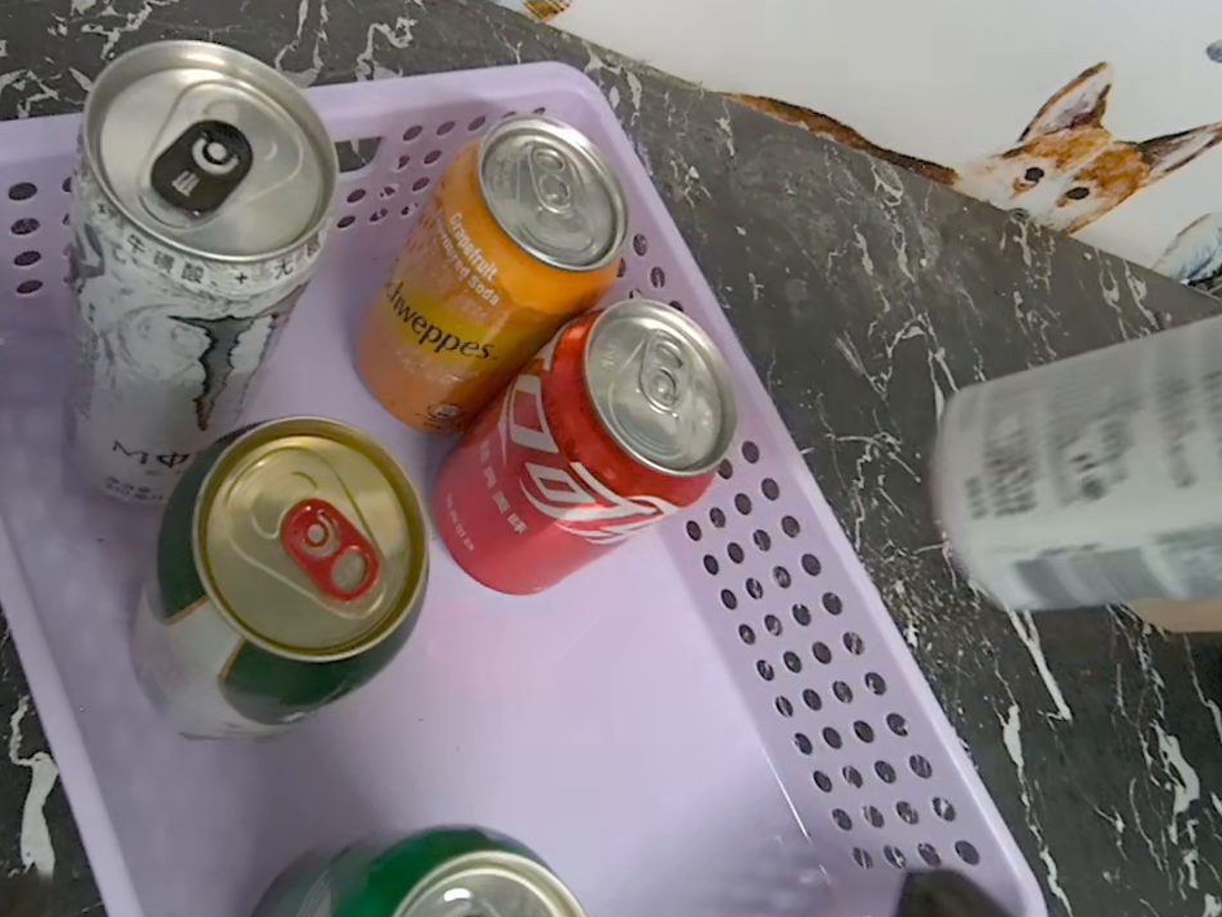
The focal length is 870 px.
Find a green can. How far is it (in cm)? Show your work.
Location: (287, 586)
Edge pixels: (157, 549), (414, 621)
Size in pixels = sqrt((414 - 157)^2 + (621 - 549)^2) = 267 px
Actual size ≈ 5.9 cm
Distance from the camera = focal length * actual size / size in pixels = 870 * 5.9 / 267 = 19.2 cm
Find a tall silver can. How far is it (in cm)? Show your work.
Location: (209, 148)
Edge pixels: (72, 263), (305, 284)
Size in pixels = sqrt((305 - 72)^2 + (284 - 263)^2) = 234 px
Actual size ≈ 5.2 cm
Distance from the camera = focal length * actual size / size in pixels = 870 * 5.2 / 234 = 19.3 cm
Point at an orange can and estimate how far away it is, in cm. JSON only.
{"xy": [511, 252], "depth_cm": 26.3}
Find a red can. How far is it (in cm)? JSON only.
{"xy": [598, 446], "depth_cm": 25.2}
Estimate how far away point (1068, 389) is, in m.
0.225
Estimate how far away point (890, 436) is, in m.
0.477
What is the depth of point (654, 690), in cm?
35.1
